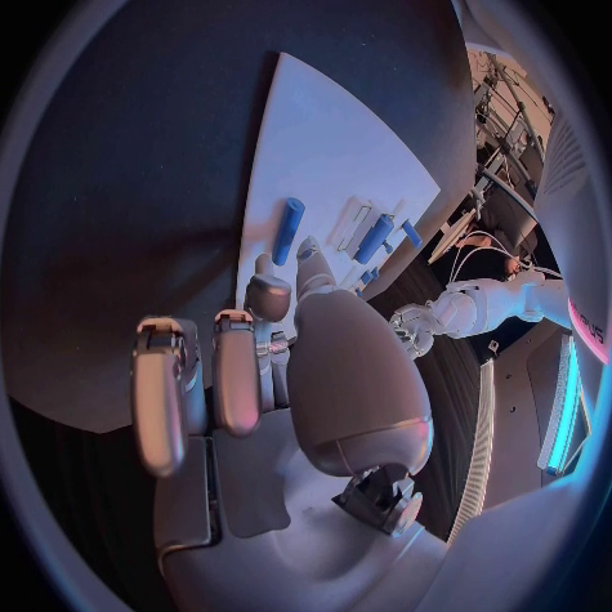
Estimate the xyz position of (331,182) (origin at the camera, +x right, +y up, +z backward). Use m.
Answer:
(0.022, 0.083, -0.129)

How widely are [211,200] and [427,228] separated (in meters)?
0.586

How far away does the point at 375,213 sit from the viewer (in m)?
0.172

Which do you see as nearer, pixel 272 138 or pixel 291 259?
pixel 272 138

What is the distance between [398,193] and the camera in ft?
0.647

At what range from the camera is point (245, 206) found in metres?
0.104

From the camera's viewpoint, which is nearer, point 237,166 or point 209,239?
point 237,166

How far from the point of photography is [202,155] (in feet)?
0.218

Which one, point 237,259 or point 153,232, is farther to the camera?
point 237,259

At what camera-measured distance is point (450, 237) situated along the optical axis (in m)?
1.241

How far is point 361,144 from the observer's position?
11.3 cm

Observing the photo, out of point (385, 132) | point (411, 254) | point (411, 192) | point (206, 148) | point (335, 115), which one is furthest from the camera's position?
point (411, 254)

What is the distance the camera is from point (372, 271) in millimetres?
370

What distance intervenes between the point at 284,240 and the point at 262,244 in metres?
0.021

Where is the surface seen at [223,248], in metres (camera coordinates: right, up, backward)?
(-0.063, 0.036, -0.120)

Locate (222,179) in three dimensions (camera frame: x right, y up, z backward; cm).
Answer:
(-4.9, 5.9, -8.3)

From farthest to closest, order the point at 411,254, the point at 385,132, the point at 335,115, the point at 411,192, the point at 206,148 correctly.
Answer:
the point at 411,254
the point at 411,192
the point at 385,132
the point at 335,115
the point at 206,148

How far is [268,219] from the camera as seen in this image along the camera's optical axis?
0.123 metres

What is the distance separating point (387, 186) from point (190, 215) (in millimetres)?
200

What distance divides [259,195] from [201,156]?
4.3 centimetres

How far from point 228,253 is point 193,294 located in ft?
0.150

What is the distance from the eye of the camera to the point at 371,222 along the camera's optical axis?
0.179m

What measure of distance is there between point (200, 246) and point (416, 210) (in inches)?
13.87
